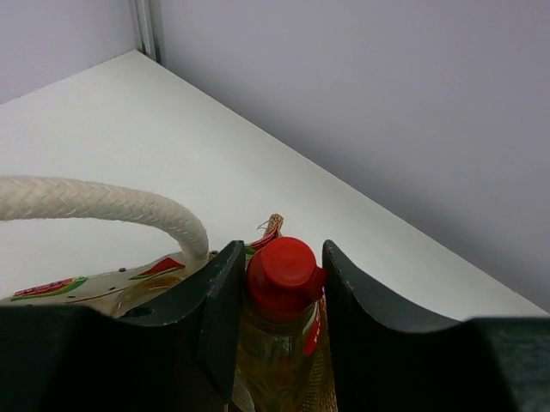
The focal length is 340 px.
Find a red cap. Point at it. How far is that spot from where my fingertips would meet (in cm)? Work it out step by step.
Where the fingertips would meet: pixel (281, 249), depth ~ 14.9 cm
Red cap: pixel (285, 281), depth ~ 11.8 cm
Ahead = object depth - fingertip depth = 11.8 - 14.9 = -3.1 cm
Right of the fingertips ~ 0.1 cm
Down from the fingertips ~ 0.7 cm
Total distance = sqrt(ahead**2 + right**2 + down**2) = sqrt((-3.1)**2 + 0.1**2 + 0.7**2) = 3.2 cm
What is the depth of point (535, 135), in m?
0.30
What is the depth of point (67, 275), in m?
0.30
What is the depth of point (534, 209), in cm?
34.3
